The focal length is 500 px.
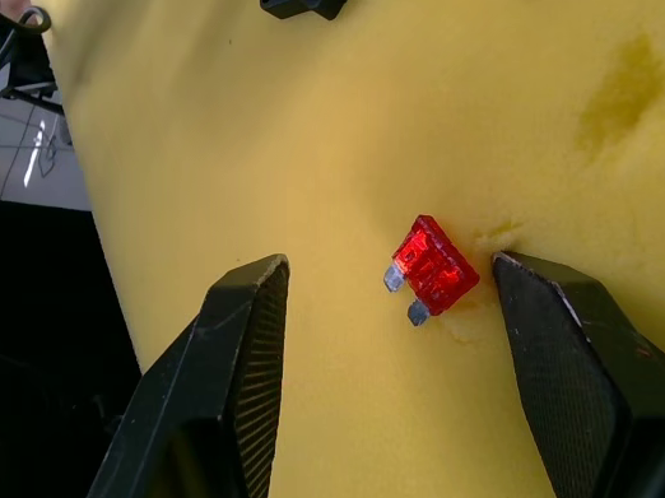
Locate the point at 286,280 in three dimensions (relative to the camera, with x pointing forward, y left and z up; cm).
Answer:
(11.0, 1.0, -0.7)

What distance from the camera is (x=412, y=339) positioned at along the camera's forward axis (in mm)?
114

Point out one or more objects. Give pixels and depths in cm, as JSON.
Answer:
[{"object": "red fuse", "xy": [433, 265], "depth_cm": 10.1}]

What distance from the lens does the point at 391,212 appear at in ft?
0.403

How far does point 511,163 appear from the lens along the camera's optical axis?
0.102 m

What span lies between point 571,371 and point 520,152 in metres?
0.048

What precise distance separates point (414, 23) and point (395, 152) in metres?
0.033

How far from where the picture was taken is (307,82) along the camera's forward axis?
0.152m

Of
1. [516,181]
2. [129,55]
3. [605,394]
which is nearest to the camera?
[605,394]

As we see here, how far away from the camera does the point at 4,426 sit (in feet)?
0.884

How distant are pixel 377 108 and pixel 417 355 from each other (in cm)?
6.4

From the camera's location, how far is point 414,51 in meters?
0.123

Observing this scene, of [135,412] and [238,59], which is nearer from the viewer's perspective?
[135,412]

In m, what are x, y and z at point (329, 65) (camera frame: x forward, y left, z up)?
(0.146, 0.001, 0.054)

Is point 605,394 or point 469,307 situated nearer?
point 605,394

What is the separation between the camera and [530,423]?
0.087 meters

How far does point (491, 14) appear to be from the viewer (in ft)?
0.352

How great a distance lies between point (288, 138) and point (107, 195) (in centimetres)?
15.0
